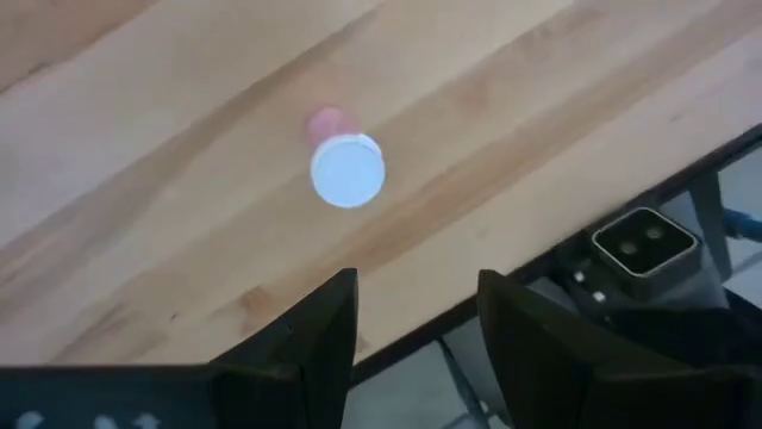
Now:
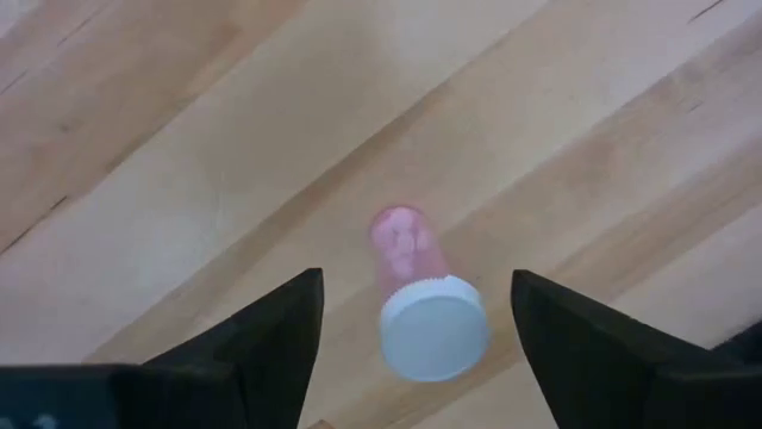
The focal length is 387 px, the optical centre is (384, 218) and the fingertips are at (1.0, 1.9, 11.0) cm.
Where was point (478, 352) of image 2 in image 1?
[378, 186]
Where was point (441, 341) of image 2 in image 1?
[354, 175]
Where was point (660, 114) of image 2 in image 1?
[523, 59]
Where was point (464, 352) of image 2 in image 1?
[370, 183]
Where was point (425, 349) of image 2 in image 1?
[343, 181]
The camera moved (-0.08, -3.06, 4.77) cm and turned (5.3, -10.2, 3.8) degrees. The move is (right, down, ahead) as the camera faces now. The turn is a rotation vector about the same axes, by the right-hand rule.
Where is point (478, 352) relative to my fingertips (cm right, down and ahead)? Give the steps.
In image 1: (378, 186)
Lens distortion: small
With the camera's turn undone = (378, 186) rotated by (-5.3, 10.2, -3.8) degrees = (446, 220)
Disparity in y = 220 - 352 = -132 px
Pixels from centre = 220 - 218 = 2 px
Depth = (focal length * move down - pixels from centre * move ahead) / disparity = (387 * (-3.06) - 2 * 4.77) / (-132) = (-1184.22 - 9.54) / (-132) = -1193.76 / (-132) = 9.0 cm
Right of the camera = (x - centre x) * depth / focal length = (478 - 384) * 9.0 / 387 = 2.2 cm
Down from the camera = (y - centre y) * depth / focal length = (352 - 218) * 9.0 / 387 = 3.1 cm
From the fingertips = (right, down, depth) - fingertips = (2.2, 3.1, 9.0) - (1.0, 1.9, 11.0) = (1.2, 1.2, -2.0) cm
Would closing now pinch that exact spot? yes
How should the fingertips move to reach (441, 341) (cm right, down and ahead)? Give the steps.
In image 1: (354, 175)
Lens distortion: small
With the camera's turn undone = (354, 175) rotated by (-5.3, 10.2, -3.8) degrees = (421, 211)
Disparity in y = 211 - 341 = -130 px
Pixels from centre = 211 - 218 = -7 px
Depth = (focal length * move down - pixels from centre * move ahead) / disparity = (387 * (-3.06) - (-7) * 4.77) / (-130) = (-1184.22 - (-33.39)) / (-130) = -1150.83 / (-130) = 8.9 cm
Right of the camera = (x - centre x) * depth / focal length = (441 - 384) * 8.9 / 387 = 1.3 cm
Down from the camera = (y - centre y) * depth / focal length = (341 - 218) * 8.9 / 387 = 2.8 cm
From the fingertips = (right, down, depth) - fingertips = (1.3, 2.8, 8.9) - (1.0, 1.9, 11.0) = (0.3, 0.9, -2.1) cm
Would closing now pinch that exact spot? yes
